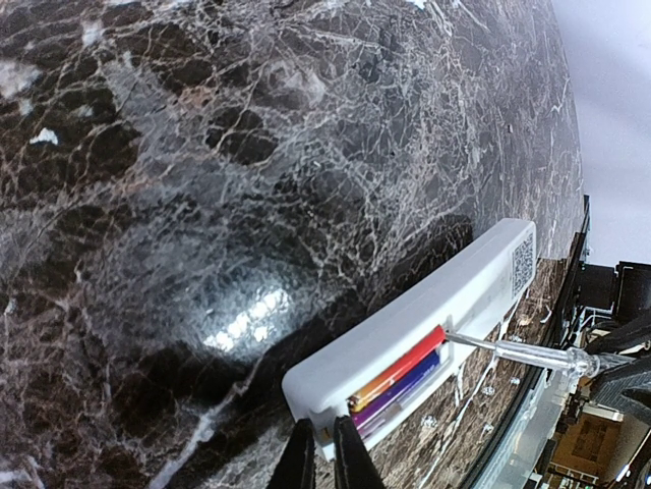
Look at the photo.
> Which way, left or right, should you tell someone standing in front of the camera and facing it to turn so the QR code at (523, 255) is straight ahead?
Left.
> If this image were a map with north pointing down, which of the purple battery at (428, 364) or the QR code at (523, 255) would lie further north?
The purple battery.
> Which side edge of the image, right or left, would the QR code at (523, 255) reach first if pushed sideways along the shortest route out?
Right.
